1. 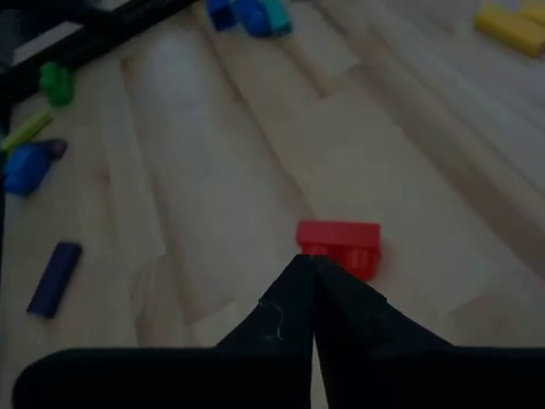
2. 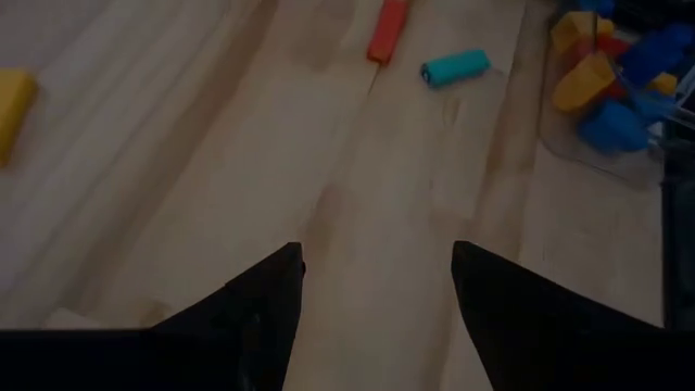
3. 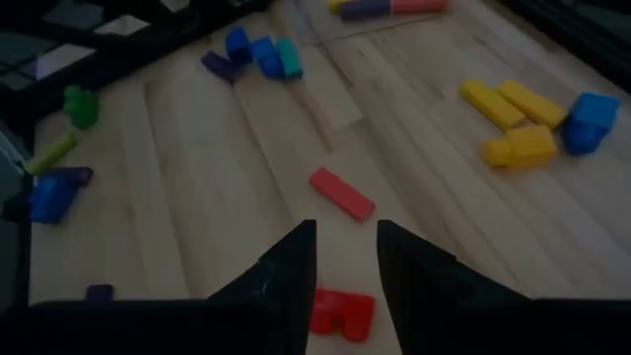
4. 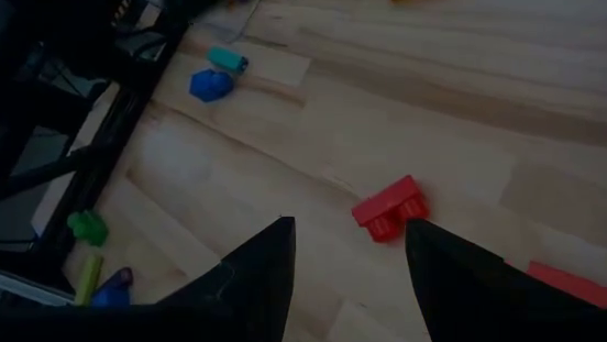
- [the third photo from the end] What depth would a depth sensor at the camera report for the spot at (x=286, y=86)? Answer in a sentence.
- The camera sees the spot at (x=286, y=86) at a depth of 13.1 inches.
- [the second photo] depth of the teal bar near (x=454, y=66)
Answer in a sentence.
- The scene depth at the teal bar near (x=454, y=66) is 14.3 inches.
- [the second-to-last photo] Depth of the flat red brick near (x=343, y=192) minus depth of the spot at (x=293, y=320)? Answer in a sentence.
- Seen from the camera, the flat red brick near (x=343, y=192) lies further off than the spot at (x=293, y=320) by about 11.1 inches.
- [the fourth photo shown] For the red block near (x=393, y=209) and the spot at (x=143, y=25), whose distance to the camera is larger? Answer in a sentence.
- When the red block near (x=393, y=209) and the spot at (x=143, y=25) are compared by camera distance, the farther is the spot at (x=143, y=25).
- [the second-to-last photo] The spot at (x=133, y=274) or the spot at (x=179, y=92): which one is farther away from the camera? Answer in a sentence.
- Of the spot at (x=133, y=274) and the spot at (x=179, y=92), the camera is farther from the spot at (x=179, y=92).
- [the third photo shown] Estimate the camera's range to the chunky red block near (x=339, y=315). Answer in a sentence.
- The chunky red block near (x=339, y=315) is at a depth of 11.0 inches.
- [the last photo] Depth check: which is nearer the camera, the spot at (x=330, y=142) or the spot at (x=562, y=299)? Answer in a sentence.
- Weighing the spot at (x=330, y=142) against the spot at (x=562, y=299) for camera distance, the nearer is the spot at (x=562, y=299).
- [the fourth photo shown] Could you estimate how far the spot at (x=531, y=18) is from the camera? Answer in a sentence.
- The spot at (x=531, y=18) lies at roughly 12.7 inches from the camera.
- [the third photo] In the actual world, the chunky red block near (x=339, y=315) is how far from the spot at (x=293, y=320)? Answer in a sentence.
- The distance of the chunky red block near (x=339, y=315) from the spot at (x=293, y=320) is about 9.2 inches.
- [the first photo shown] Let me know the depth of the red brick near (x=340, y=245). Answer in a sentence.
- The range from the camera to the red brick near (x=340, y=245) is 10.8 inches.
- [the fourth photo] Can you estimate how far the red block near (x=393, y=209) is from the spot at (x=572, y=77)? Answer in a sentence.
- A string stretched from the spot at (x=572, y=77) to the red block near (x=393, y=209) would measure 7.4 inches.
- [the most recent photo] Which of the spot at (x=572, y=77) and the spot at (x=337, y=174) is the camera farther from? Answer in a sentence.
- Between the spot at (x=572, y=77) and the spot at (x=337, y=174), the greater distance from the camera belongs to the spot at (x=337, y=174).
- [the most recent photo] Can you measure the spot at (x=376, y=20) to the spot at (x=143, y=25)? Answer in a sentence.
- The real-world distance between the spot at (x=376, y=20) and the spot at (x=143, y=25) is approximately 19.9 inches.
